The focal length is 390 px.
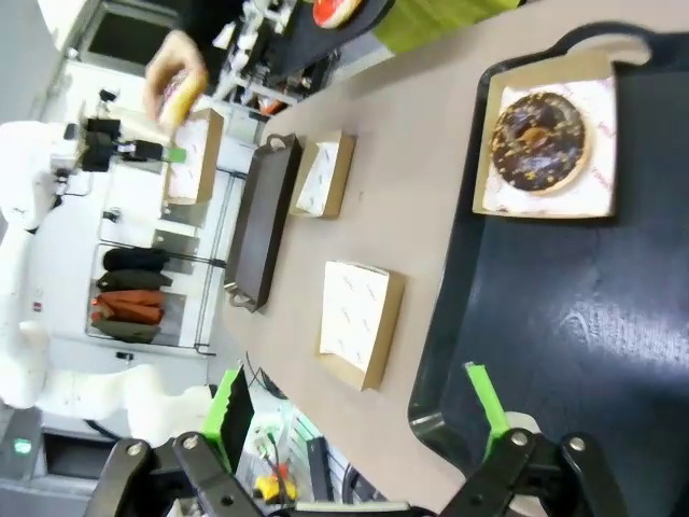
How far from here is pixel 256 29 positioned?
8.367ft

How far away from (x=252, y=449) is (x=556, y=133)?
94.6 cm

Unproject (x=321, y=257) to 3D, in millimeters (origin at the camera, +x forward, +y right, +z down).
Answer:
(634, -39, -15)

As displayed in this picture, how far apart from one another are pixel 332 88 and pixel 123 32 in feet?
11.054

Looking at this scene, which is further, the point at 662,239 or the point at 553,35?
the point at 553,35

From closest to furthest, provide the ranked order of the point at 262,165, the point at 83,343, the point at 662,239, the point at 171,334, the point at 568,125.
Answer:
1. the point at 662,239
2. the point at 568,125
3. the point at 262,165
4. the point at 83,343
5. the point at 171,334

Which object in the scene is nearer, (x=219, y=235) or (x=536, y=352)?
(x=536, y=352)

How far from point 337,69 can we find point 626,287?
272.6cm

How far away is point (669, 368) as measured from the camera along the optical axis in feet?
0.646

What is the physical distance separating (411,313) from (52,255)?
12.581 ft

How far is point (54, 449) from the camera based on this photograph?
304.3cm

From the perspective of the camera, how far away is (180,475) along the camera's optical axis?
0.343 ft

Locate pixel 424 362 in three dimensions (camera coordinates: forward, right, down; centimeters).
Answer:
(36.9, 7.7, 9.3)

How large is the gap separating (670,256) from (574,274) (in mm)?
83

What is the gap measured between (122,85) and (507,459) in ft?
12.775

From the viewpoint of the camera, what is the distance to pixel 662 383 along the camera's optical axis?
7.83 inches

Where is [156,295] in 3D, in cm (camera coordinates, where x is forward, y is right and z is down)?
(357.3, -187.5, 27.9)

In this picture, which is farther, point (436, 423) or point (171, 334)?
point (171, 334)

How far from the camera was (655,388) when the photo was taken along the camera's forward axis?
7.99 inches

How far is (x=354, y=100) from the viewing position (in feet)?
2.111

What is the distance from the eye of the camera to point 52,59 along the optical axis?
225.0 centimetres

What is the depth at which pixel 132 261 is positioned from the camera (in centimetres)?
344.5

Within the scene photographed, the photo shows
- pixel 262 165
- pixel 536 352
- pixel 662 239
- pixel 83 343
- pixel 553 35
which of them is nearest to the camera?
pixel 662 239
